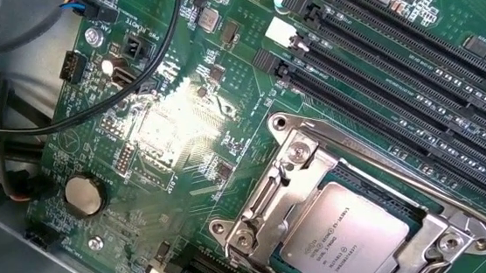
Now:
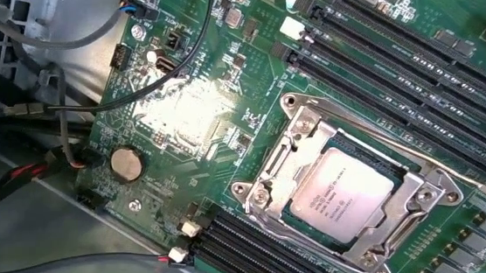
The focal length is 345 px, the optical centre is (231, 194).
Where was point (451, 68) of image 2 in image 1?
[484, 85]
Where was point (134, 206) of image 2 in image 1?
[94, 245]
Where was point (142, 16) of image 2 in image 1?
[94, 16]
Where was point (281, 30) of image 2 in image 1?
[268, 34]
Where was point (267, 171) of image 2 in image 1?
[252, 209]
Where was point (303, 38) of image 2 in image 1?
[296, 45]
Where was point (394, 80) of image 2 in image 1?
[411, 99]
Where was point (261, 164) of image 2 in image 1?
[245, 199]
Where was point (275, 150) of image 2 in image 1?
[262, 184]
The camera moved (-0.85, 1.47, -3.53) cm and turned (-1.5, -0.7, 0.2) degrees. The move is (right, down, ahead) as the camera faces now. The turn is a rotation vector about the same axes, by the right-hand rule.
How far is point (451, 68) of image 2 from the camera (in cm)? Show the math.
Same point in image 1: (484, 85)
Lens distortion: small
Without the rotation = (484, 85) rotated by (1.5, 0.7, -0.2) degrees = (492, 73)
Shift in x = 492 − 451 = 41 px
Pixels from centre = 492 − 231 = 261 px
Depth = (focal length × move right − pixels from centre × move ahead) ÷ shift = (345 × (-0.85) − 261 × (-3.53)) ÷ 41 = (-293.25 − (-921.33)) ÷ 41 = 628.08 ÷ 41 = 15.3 cm
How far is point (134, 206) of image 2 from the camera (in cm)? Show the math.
Same point in image 1: (94, 245)
Lens distortion: small
Without the rotation = (94, 245) rotated by (1.5, 0.7, -0.2) degrees = (99, 236)
Shift in x = 99 − 134 = -35 px
Pixels from centre = 99 − 231 = -132 px
Depth = (focal length × move right − pixels from centre × move ahead) ÷ shift = (345 × (-0.85) − (-132) × (-3.53)) ÷ (-35) = (-293.25 − 465.96) ÷ (-35) = -759.21 ÷ (-35) = 21.7 cm
